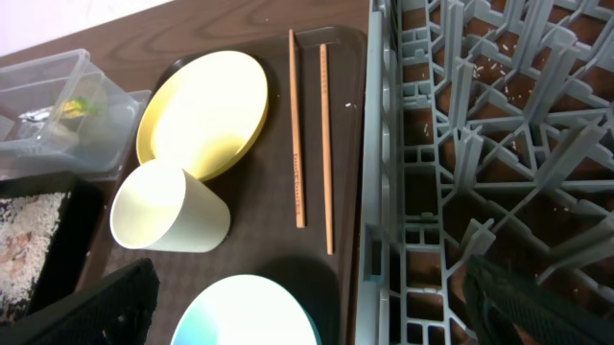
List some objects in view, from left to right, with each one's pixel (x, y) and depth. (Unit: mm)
1. clear plastic container: [60, 111]; 338 mm
2. white cup: [160, 206]; 275 mm
3. yellow plate: [211, 111]; 390 mm
4. light blue bowl: [236, 310]; 247 mm
5. brown serving tray: [264, 239]; 292 mm
6. wooden chopstick: [296, 145]; 314 mm
7. wooden chopstick: [325, 118]; 318 mm
8. gray plastic dish rack: [487, 132]; 251 mm

